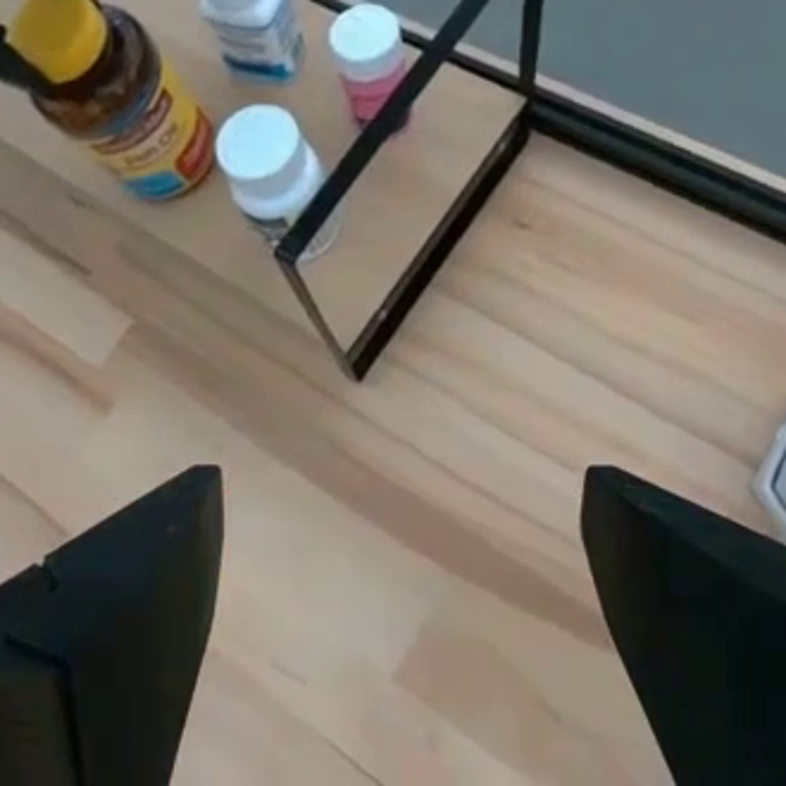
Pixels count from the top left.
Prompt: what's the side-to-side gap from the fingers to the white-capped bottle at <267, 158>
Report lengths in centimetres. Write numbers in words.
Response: Left by five centimetres.

